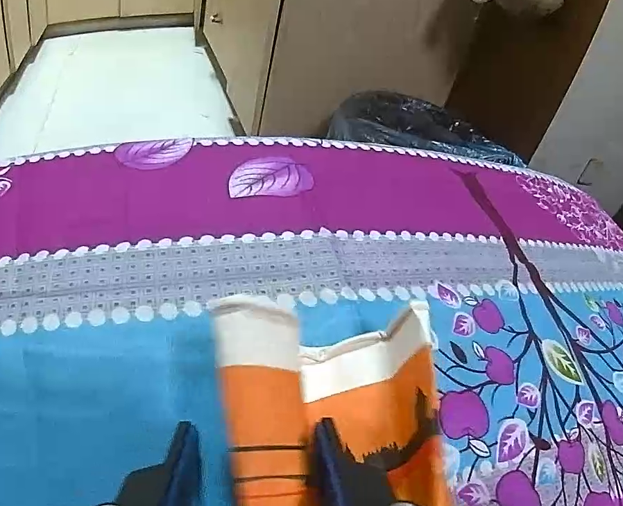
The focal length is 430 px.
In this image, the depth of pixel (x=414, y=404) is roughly 5.1 inches.
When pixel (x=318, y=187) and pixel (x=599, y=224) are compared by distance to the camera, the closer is pixel (x=318, y=187).
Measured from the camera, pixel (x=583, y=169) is 40.8 inches away.
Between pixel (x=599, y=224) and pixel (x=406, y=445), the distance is 12.3 inches.
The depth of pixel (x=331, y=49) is 36.1 inches.
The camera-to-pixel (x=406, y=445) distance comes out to 4.8 inches.
